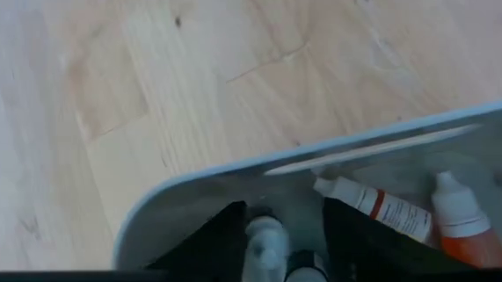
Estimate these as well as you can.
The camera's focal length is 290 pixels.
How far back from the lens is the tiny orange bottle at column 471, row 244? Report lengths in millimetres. I'd say 105 millimetres.
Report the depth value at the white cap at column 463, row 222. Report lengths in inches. Roughly 4.2 inches.
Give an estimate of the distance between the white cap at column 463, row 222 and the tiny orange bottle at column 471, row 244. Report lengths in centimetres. 0.8 centimetres
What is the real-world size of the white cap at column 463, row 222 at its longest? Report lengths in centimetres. Somewhere around 2.6 centimetres.
